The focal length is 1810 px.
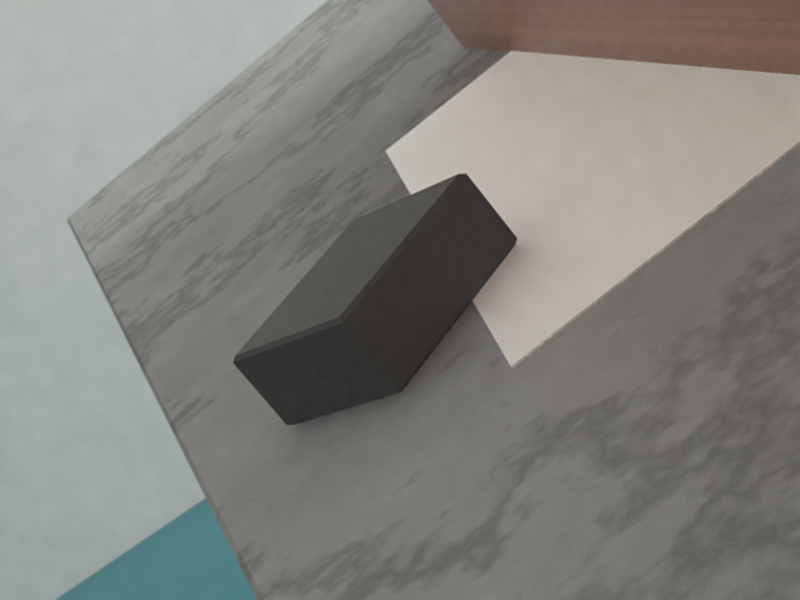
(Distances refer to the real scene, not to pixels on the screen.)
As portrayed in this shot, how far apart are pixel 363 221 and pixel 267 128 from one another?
406mm

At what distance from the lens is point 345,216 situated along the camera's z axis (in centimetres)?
63.2

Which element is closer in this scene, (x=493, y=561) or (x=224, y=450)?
(x=493, y=561)

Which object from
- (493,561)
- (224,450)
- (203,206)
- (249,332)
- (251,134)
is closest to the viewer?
(493,561)

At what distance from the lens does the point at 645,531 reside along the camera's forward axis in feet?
0.999

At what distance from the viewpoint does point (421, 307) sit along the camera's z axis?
450mm

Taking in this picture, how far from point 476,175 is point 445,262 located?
105mm

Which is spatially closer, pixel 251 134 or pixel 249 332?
pixel 249 332

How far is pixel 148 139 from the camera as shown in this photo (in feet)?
11.430

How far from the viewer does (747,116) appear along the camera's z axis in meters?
0.437

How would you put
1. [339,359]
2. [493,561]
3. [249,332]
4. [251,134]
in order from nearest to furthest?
[493,561] → [339,359] → [249,332] → [251,134]

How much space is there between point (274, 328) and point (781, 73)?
142 mm

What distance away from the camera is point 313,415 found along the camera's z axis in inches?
18.38

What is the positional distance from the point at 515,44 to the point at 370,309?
0.786 feet

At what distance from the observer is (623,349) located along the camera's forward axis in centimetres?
37.4

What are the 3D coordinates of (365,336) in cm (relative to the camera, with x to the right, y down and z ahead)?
(-0.8, 0.9, 43.7)

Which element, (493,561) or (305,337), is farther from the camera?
(305,337)

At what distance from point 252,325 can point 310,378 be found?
5.56 inches

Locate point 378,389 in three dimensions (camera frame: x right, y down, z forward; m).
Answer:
(-0.005, 0.022, 0.444)

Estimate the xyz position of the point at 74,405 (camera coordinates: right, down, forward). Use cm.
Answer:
(-66.7, 21.6, 371.7)

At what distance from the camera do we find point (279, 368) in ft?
1.513

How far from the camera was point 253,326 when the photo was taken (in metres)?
0.593

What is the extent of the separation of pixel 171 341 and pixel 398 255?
0.223m
